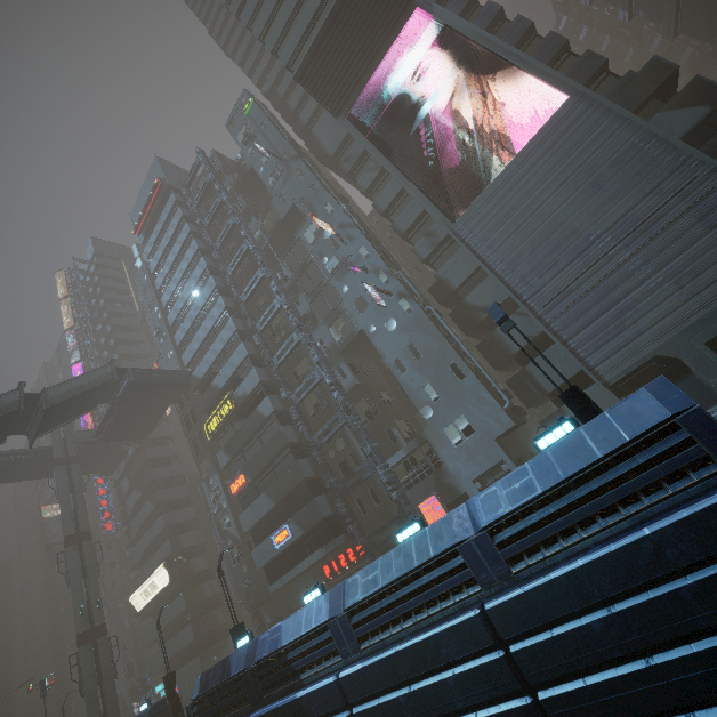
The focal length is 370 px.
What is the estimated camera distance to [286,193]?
34923mm

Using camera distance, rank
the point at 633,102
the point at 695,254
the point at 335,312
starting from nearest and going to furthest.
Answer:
the point at 695,254, the point at 633,102, the point at 335,312

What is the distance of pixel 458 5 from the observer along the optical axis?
87.7 ft

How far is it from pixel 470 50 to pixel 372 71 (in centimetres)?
705

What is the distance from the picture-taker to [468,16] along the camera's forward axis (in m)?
26.6

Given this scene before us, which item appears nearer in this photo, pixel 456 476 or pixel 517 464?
pixel 517 464

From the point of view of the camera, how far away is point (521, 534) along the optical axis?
9213 mm

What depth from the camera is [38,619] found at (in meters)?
78.7

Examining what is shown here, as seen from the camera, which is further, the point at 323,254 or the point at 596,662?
the point at 323,254

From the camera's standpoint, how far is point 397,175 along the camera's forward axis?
25.2 metres

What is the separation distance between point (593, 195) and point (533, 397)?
11027 mm

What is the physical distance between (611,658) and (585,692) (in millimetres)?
1009

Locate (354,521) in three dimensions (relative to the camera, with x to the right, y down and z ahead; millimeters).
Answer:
(-278, 11416, 25570)

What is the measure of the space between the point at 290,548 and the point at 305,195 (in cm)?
2956

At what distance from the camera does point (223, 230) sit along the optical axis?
124 feet

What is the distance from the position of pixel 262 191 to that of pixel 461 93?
23420mm

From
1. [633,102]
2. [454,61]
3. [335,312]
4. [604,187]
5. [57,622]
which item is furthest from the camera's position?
[57,622]

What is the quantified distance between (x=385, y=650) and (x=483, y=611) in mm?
3690

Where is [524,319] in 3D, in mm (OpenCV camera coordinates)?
(10140, -2394, 22273)

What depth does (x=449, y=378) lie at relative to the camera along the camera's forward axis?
23399 millimetres

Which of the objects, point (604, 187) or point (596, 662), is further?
point (604, 187)

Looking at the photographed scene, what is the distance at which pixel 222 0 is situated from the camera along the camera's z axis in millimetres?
36107

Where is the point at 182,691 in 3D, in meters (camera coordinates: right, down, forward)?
(-18.18, 34.32, 37.59)
